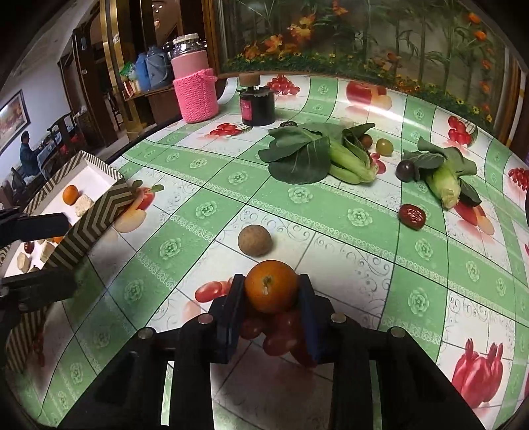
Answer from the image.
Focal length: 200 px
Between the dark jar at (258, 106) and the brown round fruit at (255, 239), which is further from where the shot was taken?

the dark jar

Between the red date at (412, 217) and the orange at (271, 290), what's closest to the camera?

the orange

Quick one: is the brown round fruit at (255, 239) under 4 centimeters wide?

yes

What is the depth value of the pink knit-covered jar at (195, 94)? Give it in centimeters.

30 centimeters

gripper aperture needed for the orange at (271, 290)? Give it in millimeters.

27 millimeters

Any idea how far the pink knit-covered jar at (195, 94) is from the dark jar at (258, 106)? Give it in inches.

5 inches

